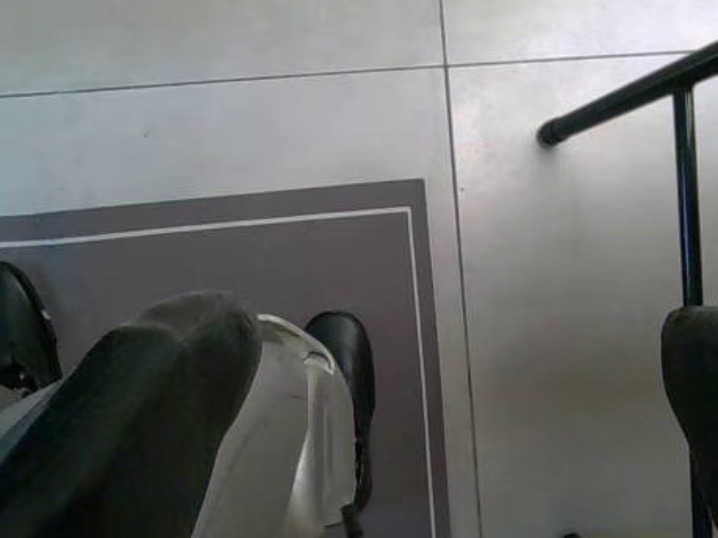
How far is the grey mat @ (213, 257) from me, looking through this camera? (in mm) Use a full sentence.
The distance from the camera to the grey mat @ (213, 257) is 649 millimetres.

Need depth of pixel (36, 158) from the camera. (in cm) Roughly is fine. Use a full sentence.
In camera coordinates, pixel (36, 158) has a depth of 64 centimetres.

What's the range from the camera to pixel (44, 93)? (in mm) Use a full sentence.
The range from the camera to pixel (44, 93) is 636 millimetres.

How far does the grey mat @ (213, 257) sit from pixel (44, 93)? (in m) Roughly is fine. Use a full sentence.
From pixel (44, 93) to the grey mat @ (213, 257) it is 0.22 metres.

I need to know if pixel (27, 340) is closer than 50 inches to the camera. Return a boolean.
True

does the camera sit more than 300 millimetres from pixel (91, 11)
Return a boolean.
True

